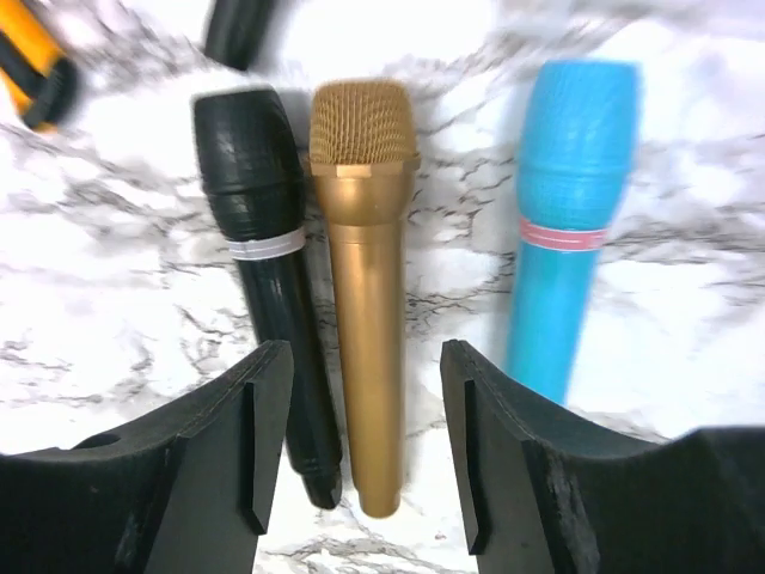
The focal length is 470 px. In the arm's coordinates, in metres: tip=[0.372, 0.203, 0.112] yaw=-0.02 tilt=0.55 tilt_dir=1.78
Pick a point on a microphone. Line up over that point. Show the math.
Microphone: pixel (254, 179)
Going straight down, the gripper lands at: (392, 284)
Offset right in the image ≈ -0.057 m
Offset up in the image ≈ 0.047 m
Image right, in the arm's axes = (cos(yaw), sin(yaw)) = (cos(-0.02), sin(-0.02)) = (1.000, -0.020)
Image up, in the arm's axes = (-sin(yaw), cos(yaw)) = (0.020, 1.000)
Move = offset right × image right + offset up × image up = -0.057 × (1.000, -0.020) + 0.047 × (0.020, 1.000) = (-0.056, 0.048) m
Target = tip + move = (0.372, 0.203) + (-0.056, 0.048) = (0.316, 0.251) m
Distance to move = √((-0.056)² + 0.048²) = 0.074 m
Lined up already (within 0.02 m)? 0.074 ≥ 0.02, so no
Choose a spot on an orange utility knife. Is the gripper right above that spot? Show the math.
Orange utility knife: pixel (38, 72)
Going straight down, the gripper lands at: (392, 284)
Offset right in the image ≈ -0.165 m
Offset up in the image ≈ 0.094 m
Image right, in the arm's axes = (cos(yaw), sin(yaw)) = (cos(-0.02), sin(-0.02)) = (1.000, -0.020)
Image up, in the arm's axes = (-sin(yaw), cos(yaw)) = (0.020, 1.000)
Move = offset right × image right + offset up × image up = -0.165 × (1.000, -0.020) + 0.094 × (0.020, 1.000) = (-0.163, 0.097) m
Target = tip + move = (0.372, 0.203) + (-0.163, 0.097) = (0.209, 0.300) m
Distance to move = √((-0.163)² + 0.097²) = 0.190 m
Lined up (within 0.02 m)? 0.190 ≥ 0.02, so no
